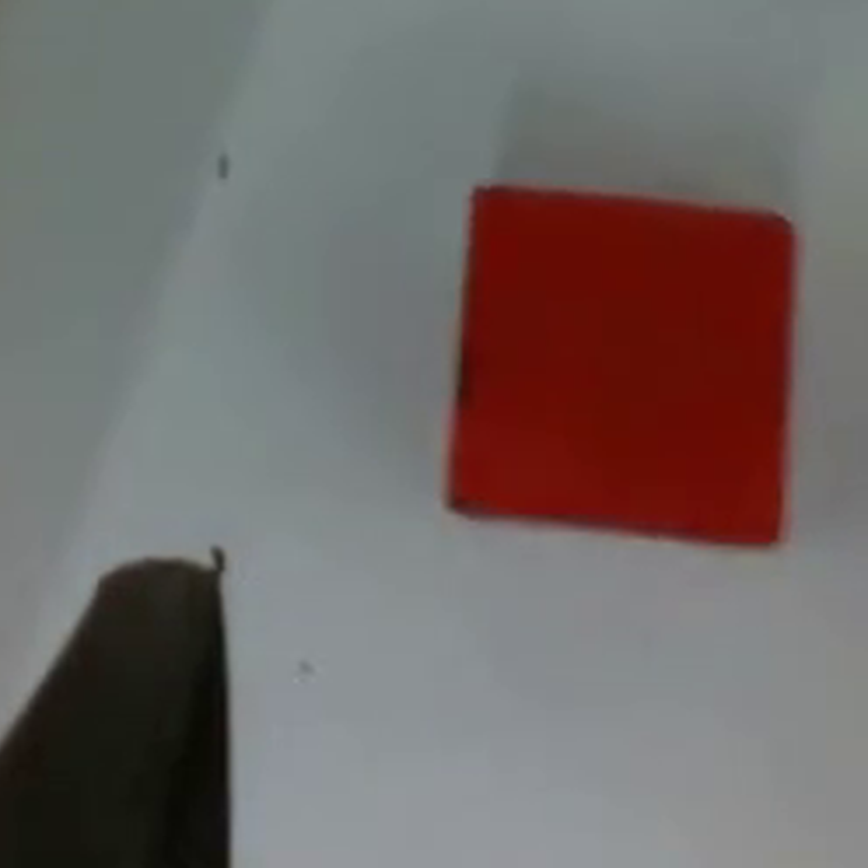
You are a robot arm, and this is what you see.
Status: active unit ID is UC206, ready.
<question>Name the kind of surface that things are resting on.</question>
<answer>A plain, whitish surface</answer>
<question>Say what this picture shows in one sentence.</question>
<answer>A red block sits on a pale, whitish surface, with a dark gripper finger reaching in from the lower left.</answer>
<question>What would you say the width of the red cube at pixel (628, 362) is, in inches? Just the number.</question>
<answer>1.9</answer>
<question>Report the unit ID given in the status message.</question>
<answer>UC206</answer>
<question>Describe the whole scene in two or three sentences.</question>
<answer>A red, square-looking block with slightly worn, dark edges rests on a plain whitish surface. A dark gripper finger enters from the lower left corner. A few small dark specks are also visible, and the image is somewhat blurry.</answer>
